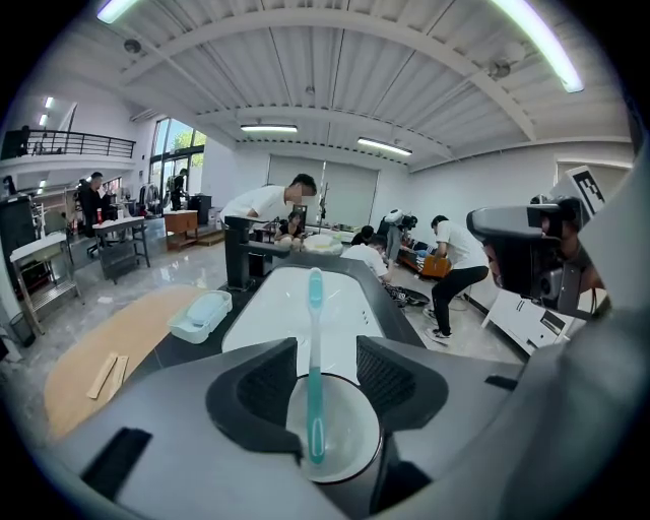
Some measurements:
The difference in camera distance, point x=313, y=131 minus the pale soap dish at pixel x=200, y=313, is 2.83m.
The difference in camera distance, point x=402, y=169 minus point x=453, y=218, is 1.43m.
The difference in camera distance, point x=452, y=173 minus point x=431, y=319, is 1.00m.
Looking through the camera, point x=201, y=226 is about 3.38m away.
